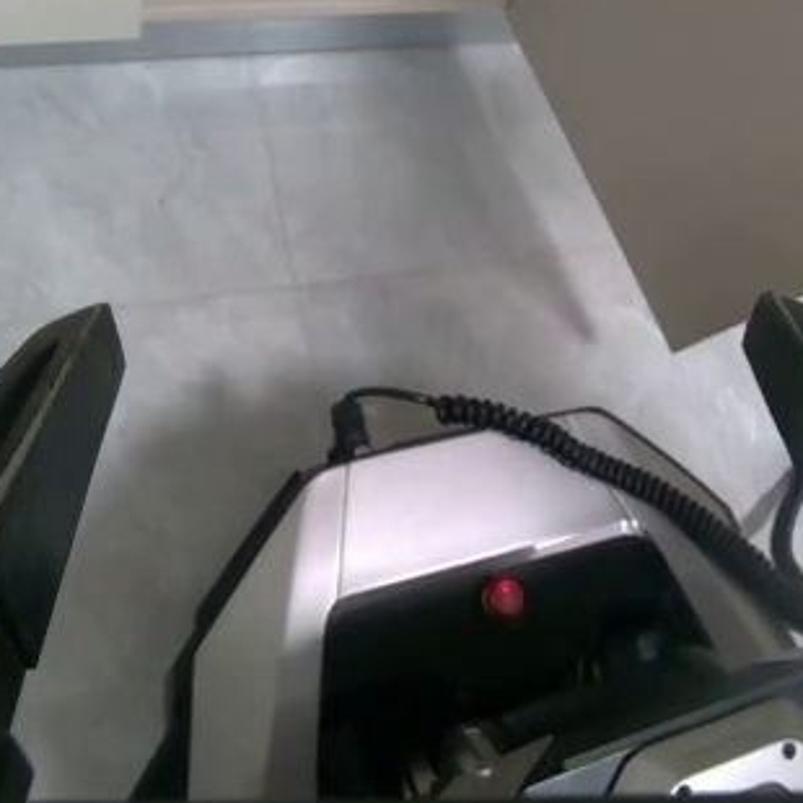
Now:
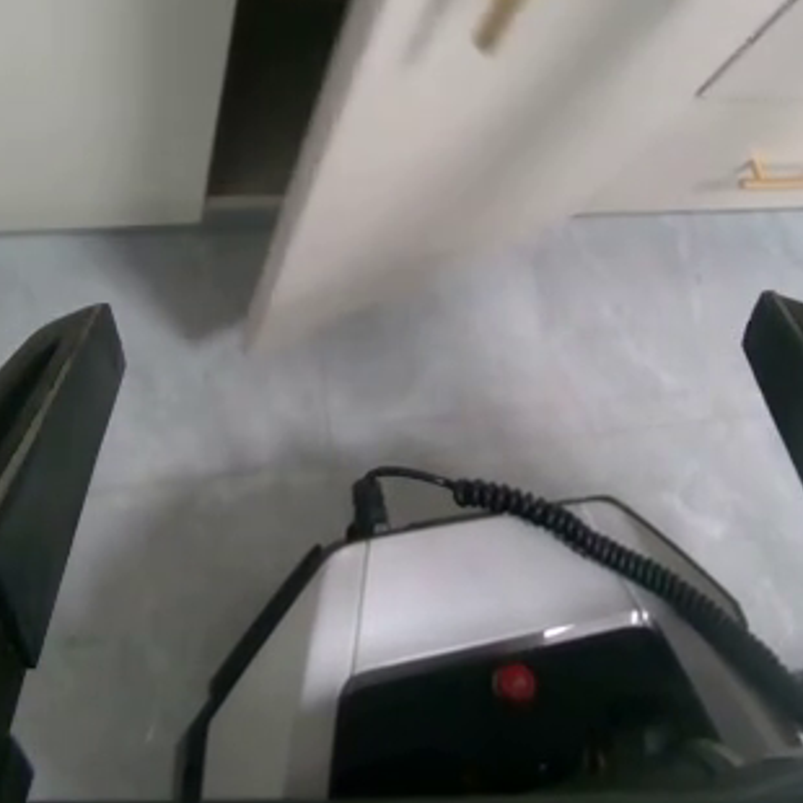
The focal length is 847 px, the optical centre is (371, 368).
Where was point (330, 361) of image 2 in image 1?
[285, 186]
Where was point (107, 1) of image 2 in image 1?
out of view
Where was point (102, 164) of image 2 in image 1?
out of view
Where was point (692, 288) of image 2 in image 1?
hidden
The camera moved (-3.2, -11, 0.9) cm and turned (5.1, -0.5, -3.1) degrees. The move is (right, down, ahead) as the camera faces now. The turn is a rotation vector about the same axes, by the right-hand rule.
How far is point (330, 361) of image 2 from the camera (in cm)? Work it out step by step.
Same point in image 1: (285, 186)
Lens distortion: small
Without the rotation = (285, 186) rotated by (-5.1, 0.5, 3.1) degrees = (301, 260)
Parallax in y = 260 - 361 = -101 px
Pixels from centre = 260 - 368 = -108 px
Depth = (focal length · move down - pixels from centre · move ahead) / parallax = (847 · (-11) - (-108) · 0.9) / (-101) = (-9317 - (-97.2)) / (-101) = -9219.8 / (-101) = 91.3 cm
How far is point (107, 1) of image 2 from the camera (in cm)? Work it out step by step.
Same point in image 1: out of view, so can't triangulate
Depth by eye ≈ 50.1 cm
